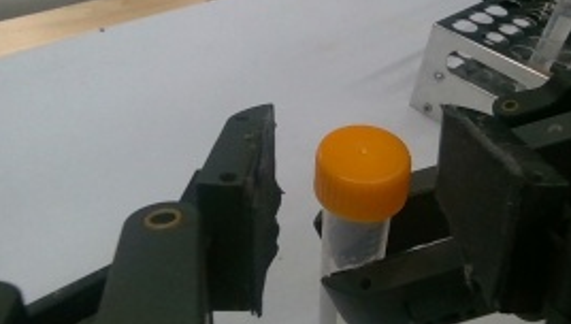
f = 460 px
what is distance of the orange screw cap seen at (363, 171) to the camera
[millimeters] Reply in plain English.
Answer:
Its depth is about 99 mm.
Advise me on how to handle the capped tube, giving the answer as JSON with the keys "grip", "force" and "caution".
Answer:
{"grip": "hold the tube by its sides, below the cap", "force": "gentle but firm", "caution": "keep it upright and avoid twisting the cap"}
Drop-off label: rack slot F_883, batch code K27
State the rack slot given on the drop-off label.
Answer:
The rack slot on the label is F_883.
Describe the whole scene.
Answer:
Dark gripper jaws surround a clear plastic tube with an orange cap, seen over a pale work surface. A silver metal rack with round holes stands in the upper right, and a strip of light wood-coloured material runs along the top left.
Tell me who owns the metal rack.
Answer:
The photo can't show who owns the metal rack, so I can't tell.
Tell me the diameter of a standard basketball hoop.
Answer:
A standard basketball hoop is 18 inches (about 46 cm) in diameter.
